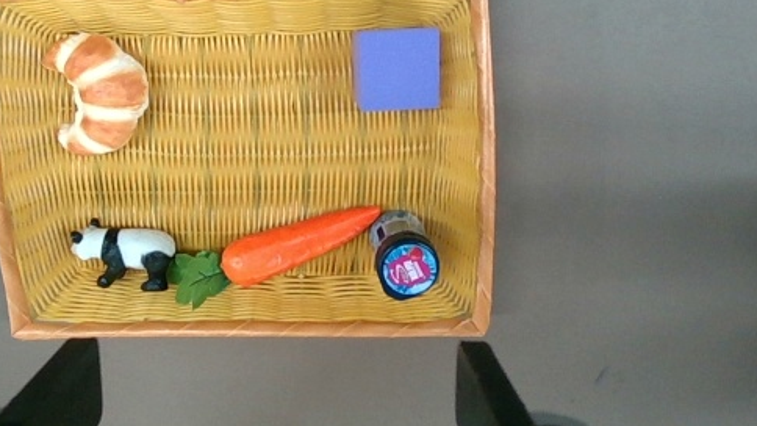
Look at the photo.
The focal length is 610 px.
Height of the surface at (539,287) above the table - 0.0 centimetres
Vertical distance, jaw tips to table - 37.9 centimetres
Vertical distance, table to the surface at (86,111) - 5.0 centimetres
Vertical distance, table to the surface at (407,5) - 4.7 centimetres
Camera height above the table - 53.2 centimetres
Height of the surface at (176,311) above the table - 5.2 centimetres
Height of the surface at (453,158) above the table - 3.6 centimetres
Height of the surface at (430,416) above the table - 0.0 centimetres
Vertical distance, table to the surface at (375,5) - 4.4 centimetres
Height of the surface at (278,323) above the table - 6.6 centimetres
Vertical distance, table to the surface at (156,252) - 4.1 centimetres
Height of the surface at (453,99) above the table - 3.7 centimetres
